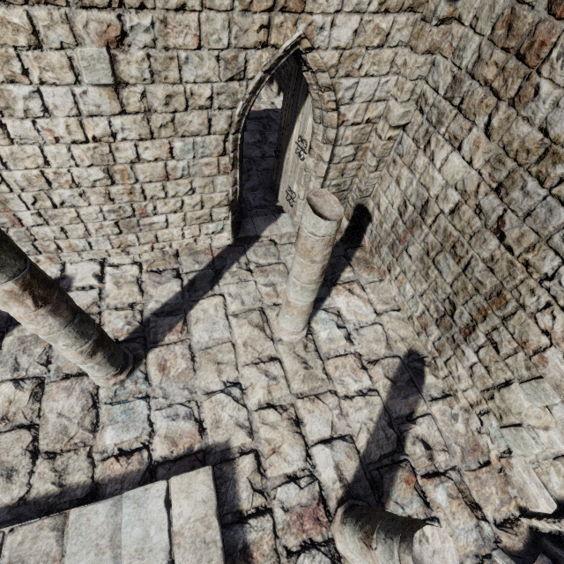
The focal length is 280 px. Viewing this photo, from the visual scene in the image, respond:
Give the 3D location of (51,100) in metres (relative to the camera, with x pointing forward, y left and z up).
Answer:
(4.08, 3.33, 2.62)

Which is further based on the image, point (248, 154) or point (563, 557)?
point (248, 154)

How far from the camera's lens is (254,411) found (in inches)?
198

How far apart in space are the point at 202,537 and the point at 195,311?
147 inches

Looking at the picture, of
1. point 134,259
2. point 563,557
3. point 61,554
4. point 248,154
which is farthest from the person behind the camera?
point 248,154

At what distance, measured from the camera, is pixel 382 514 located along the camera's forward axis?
131 inches

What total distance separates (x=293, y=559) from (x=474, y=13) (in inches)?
324

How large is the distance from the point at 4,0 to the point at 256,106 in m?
9.63

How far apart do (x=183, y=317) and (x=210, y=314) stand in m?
0.55

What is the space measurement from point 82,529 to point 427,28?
877 centimetres

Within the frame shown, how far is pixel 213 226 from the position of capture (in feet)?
22.5

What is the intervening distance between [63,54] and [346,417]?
699 centimetres

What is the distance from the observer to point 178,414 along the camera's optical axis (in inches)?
193

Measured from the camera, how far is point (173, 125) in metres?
4.82

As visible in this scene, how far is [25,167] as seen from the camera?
4664 millimetres

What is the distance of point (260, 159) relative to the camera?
9.52m

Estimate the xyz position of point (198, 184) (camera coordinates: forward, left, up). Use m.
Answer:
(5.85, 1.73, 2.02)

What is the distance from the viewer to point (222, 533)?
13.1ft

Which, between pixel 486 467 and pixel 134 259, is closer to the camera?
pixel 486 467

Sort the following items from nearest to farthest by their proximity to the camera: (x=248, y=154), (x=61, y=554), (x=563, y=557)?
(x=61, y=554) < (x=563, y=557) < (x=248, y=154)

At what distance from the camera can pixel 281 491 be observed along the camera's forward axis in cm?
443

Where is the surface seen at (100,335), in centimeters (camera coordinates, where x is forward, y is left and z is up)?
(424, 272, -80)

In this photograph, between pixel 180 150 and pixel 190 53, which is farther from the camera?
pixel 180 150
